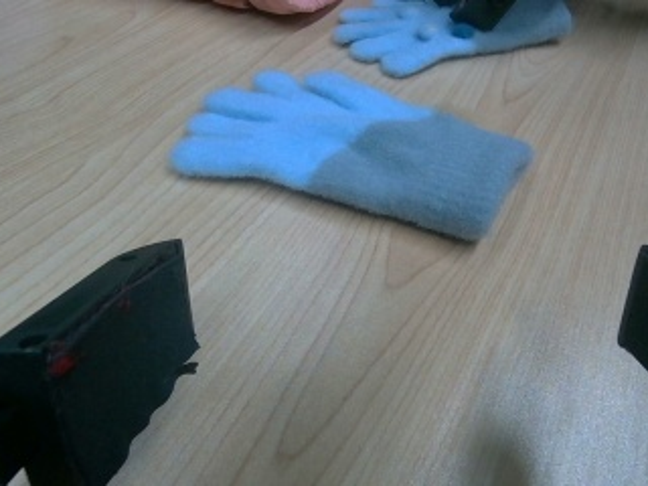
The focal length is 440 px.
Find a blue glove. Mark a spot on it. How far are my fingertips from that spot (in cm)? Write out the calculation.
Where the fingertips would meet: pixel (401, 272), depth: about 11.4 cm
Blue glove: pixel (403, 35), depth: about 24.2 cm
Forward = object depth - fingertip depth = 24.2 - 11.4 = 12.8 cm
Right of the fingertips: about 1.2 cm
Down from the fingertips: about -12.2 cm
Distance = sqrt(forward^2 + right^2 + down^2) = sqrt(12.8^2 + 1.2^2 + (-12.2)^2) = 17.7 cm
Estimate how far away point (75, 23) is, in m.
0.248
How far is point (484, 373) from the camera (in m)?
0.124
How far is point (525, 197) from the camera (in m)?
0.172
